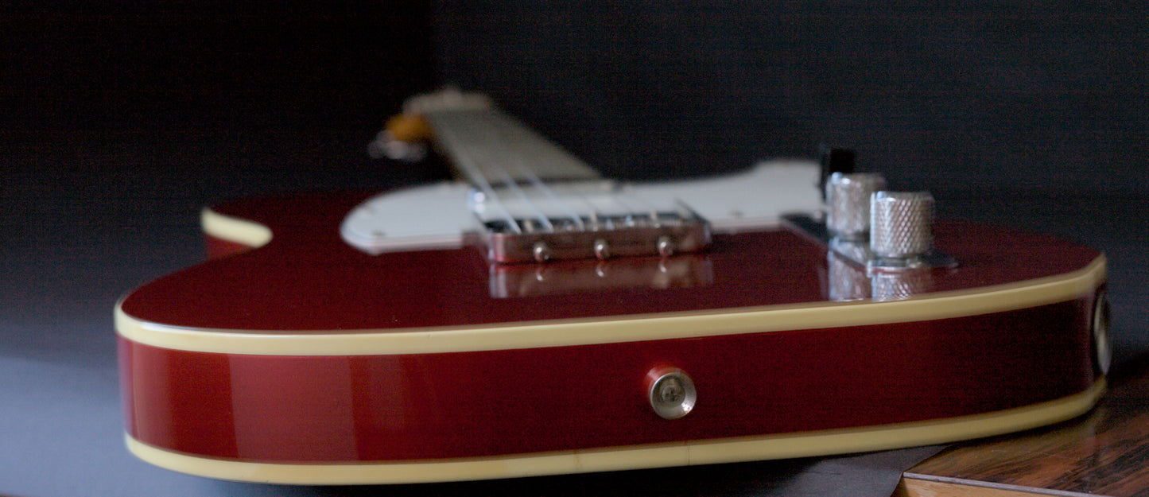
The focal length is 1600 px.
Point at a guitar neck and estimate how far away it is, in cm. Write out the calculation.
Position in the image: (502, 148)
Endpoints: (424, 116), (596, 178)
Apparent span = sqrt((596 - 424)^2 + (178 - 116)^2) = 183 px
Real span ≈ 9.8 cm
Distance = focal length * real span / apparent span = 1600 * 9.8 / 183 = 85.7 cm
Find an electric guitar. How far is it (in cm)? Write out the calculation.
Position in the image: (598, 321)
Endpoints: (122, 335), (1101, 308)
Apparent span = sqrt((1101 - 122)^2 + (335 - 308)^2) = 979 px
Real span ≈ 31.3 cm
Distance = focal length * real span / apparent span = 1600 * 31.3 / 979 = 51.2 cm
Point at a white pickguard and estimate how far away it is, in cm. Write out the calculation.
Position in the image: (699, 194)
Endpoints: (340, 228), (816, 187)
Apparent span = sqrt((816 - 340)^2 + (228 - 187)^2) = 478 px
Real span ≈ 21.1 cm
Distance = focal length * real span / apparent span = 1600 * 21.1 / 478 = 70.6 cm
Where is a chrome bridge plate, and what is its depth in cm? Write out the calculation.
Position in the image: (595, 237)
Endpoints: (487, 241), (708, 232)
Apparent span = sqrt((708 - 487)^2 + (241 - 232)^2) = 221 px
Real span ≈ 8.1 cm
Distance = focal length * real span / apparent span = 1600 * 8.1 / 221 = 58.6 cm
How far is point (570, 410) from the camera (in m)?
0.500
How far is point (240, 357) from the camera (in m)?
0.498
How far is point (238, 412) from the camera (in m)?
0.502
